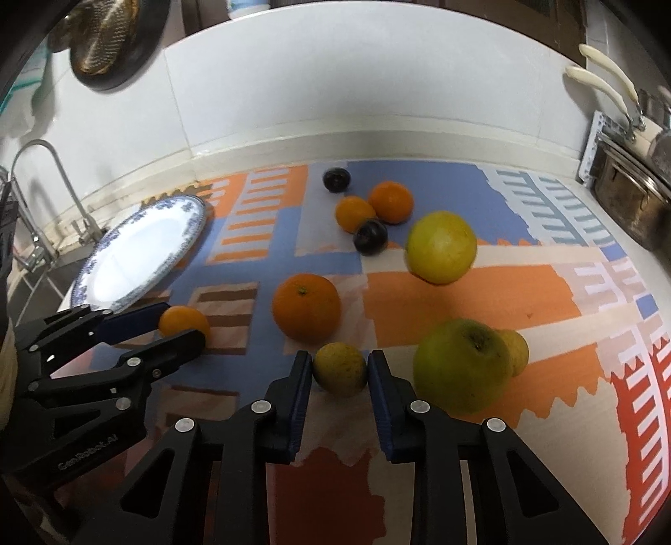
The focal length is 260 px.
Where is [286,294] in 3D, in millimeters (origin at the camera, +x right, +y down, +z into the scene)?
(-30, 4, 142)

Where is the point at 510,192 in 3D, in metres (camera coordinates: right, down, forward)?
(0.220, -0.124, 0.264)

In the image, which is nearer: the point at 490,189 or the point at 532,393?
the point at 532,393

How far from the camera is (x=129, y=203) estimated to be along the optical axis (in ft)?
1.153

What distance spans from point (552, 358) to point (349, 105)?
366 mm

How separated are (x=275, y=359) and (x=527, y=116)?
19.26 inches

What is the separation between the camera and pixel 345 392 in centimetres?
10.9

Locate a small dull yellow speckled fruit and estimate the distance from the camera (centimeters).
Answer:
(340, 368), 10.6 centimeters

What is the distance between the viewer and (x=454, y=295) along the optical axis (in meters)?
0.169

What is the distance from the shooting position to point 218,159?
1.068 ft

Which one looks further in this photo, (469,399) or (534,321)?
(534,321)

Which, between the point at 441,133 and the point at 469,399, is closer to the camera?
the point at 469,399

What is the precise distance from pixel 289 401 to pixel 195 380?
10.0cm

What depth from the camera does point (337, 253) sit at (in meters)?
0.206

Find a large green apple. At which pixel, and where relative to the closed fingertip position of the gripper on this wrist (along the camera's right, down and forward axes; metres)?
[461, 366], offset (0.049, -0.005, -0.034)

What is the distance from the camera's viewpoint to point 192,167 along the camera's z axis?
330mm

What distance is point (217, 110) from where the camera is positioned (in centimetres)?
27.7

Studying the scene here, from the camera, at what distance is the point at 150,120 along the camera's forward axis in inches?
10.29

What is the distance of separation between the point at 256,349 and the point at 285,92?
32.7 cm
